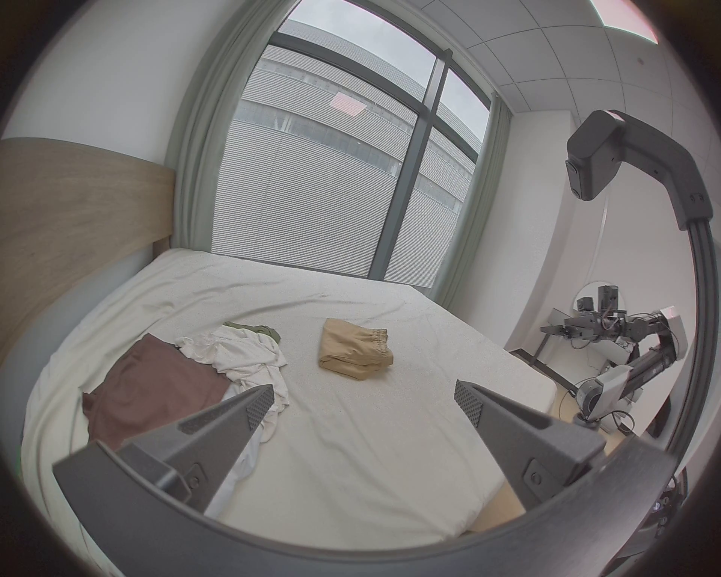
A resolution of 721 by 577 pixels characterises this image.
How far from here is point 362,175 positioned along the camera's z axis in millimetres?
1416

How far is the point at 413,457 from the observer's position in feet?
1.073

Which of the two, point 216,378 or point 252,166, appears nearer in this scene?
point 216,378

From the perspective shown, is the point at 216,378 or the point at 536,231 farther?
the point at 536,231

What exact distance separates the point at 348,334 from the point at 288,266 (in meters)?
0.976

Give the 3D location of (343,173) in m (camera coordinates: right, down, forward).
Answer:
(-0.137, -0.878, 1.344)

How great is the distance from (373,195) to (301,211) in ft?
2.040

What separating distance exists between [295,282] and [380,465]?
939mm

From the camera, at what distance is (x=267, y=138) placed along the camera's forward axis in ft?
3.328

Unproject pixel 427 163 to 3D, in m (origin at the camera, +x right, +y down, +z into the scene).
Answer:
(0.608, -1.149, 1.532)

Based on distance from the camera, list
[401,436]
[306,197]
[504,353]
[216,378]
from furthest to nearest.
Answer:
[306,197]
[504,353]
[401,436]
[216,378]

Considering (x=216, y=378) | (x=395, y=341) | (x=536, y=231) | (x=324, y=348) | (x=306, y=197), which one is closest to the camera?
(x=216, y=378)

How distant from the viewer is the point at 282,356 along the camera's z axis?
0.498 m

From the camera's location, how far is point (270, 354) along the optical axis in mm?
452

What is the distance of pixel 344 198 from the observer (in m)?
1.435

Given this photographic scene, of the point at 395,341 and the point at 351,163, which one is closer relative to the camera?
the point at 395,341

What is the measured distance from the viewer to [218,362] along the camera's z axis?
0.354 metres

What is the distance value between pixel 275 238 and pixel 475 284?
2034 millimetres

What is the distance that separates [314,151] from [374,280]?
43.51 inches

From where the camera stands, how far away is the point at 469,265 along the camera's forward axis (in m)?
1.999

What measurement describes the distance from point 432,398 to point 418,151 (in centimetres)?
175.3

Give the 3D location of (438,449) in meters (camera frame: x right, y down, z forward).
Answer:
(0.179, 0.375, 0.352)

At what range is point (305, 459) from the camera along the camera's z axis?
0.902ft
